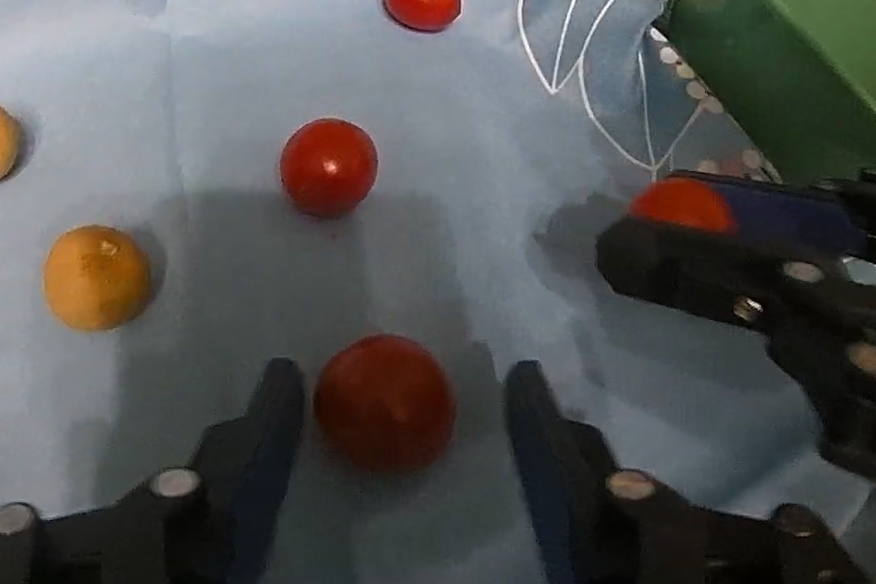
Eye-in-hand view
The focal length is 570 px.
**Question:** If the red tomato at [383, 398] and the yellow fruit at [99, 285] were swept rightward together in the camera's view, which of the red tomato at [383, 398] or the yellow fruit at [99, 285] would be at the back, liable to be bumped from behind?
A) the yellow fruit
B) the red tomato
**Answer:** A

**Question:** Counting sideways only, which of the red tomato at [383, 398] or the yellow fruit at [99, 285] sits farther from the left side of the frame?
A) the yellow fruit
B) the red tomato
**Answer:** B

